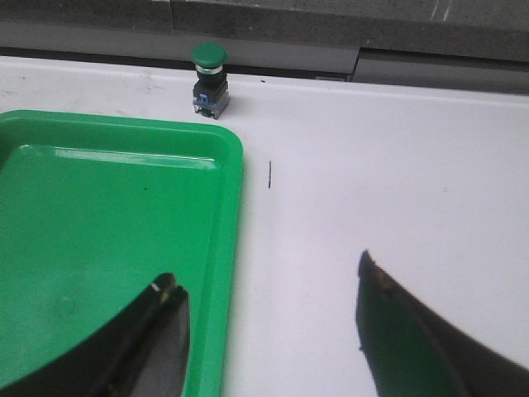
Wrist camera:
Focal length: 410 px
Measure the width of the green button from the image.
It's about 3.6 cm across.
What's the distance between the green button at x=208, y=55 and the green tray at x=114, y=202?
Estimated: 17.6 cm.
